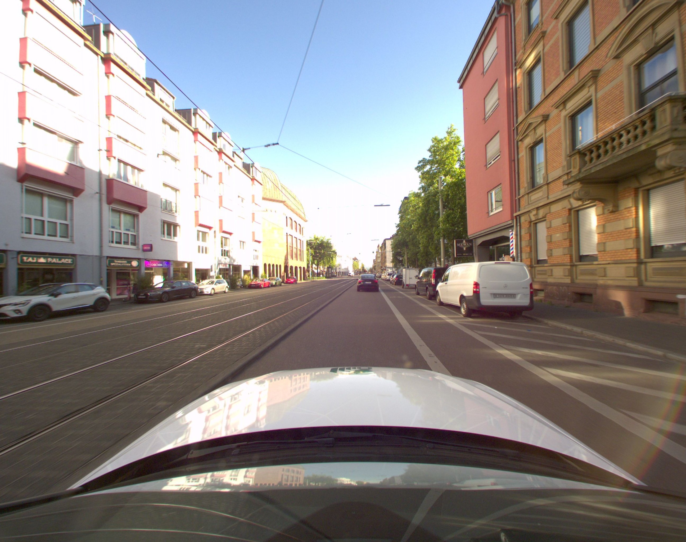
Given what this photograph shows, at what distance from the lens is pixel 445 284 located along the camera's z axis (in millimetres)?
10993

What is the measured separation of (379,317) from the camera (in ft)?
29.7

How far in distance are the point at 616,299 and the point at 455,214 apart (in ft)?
61.4

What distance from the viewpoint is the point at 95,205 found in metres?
16.0

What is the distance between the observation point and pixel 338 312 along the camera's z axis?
33.4ft

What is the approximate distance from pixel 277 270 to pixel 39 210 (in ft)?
115

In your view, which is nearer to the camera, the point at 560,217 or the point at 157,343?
the point at 157,343

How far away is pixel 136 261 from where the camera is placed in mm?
21983

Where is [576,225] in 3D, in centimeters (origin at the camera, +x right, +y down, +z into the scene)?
(891, -168, 999)

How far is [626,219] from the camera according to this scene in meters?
7.80

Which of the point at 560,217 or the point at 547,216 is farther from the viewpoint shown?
the point at 547,216

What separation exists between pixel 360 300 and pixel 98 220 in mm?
17170

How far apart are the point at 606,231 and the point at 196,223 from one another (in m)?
28.8

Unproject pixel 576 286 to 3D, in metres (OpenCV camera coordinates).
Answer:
(8.64, 0.64, 9.71)

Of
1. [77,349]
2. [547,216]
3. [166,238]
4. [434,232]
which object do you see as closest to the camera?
[77,349]

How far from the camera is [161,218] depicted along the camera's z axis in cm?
2113

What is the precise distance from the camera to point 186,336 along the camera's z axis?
629 cm

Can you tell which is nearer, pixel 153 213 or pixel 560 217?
pixel 560 217

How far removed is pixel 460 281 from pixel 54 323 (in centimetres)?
1589

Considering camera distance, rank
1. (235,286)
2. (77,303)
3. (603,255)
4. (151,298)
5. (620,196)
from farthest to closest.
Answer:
(235,286) > (151,298) > (77,303) > (603,255) > (620,196)

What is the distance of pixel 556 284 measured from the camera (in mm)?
10682

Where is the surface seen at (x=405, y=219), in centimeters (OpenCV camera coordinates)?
(930, -797, 4129)

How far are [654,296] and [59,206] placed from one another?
26.1m
